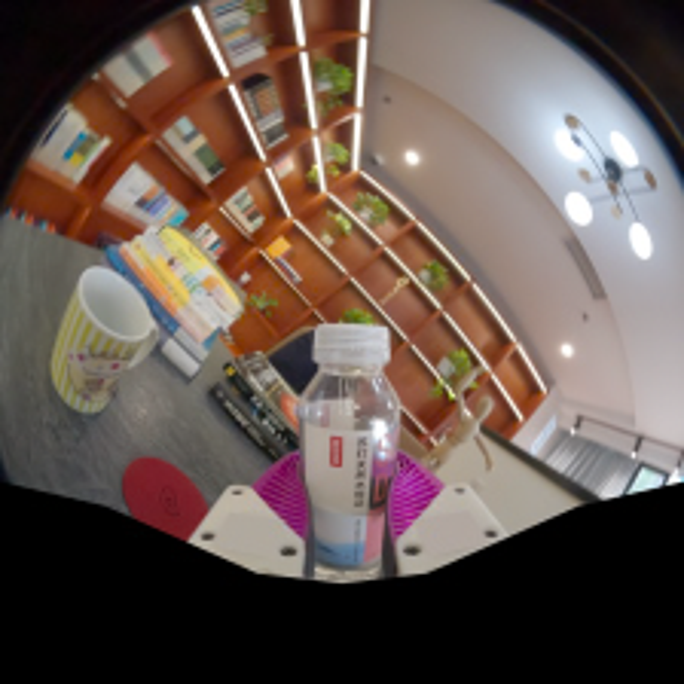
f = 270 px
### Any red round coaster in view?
Yes

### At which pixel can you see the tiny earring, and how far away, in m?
Tiny earring not visible

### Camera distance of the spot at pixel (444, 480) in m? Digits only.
1.03

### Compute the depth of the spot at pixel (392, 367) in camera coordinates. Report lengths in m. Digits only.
2.49

